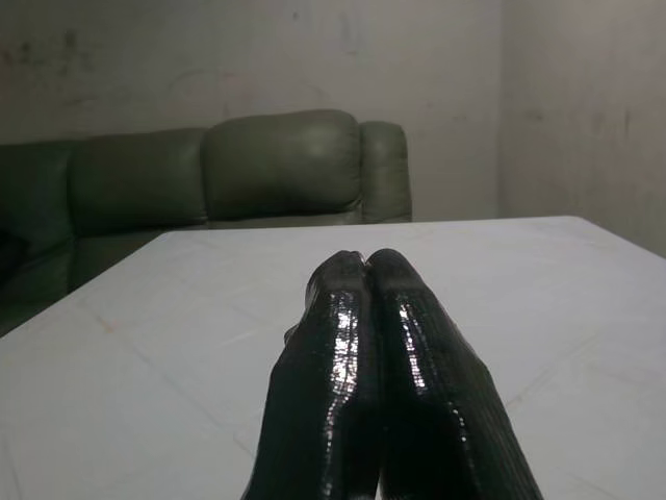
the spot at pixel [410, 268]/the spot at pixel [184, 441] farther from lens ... spot at pixel [184, 441]
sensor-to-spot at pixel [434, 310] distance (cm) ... 7.2
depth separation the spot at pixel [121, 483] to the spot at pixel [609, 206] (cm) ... 66.1
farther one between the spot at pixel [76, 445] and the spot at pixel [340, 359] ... spot at pixel [76, 445]
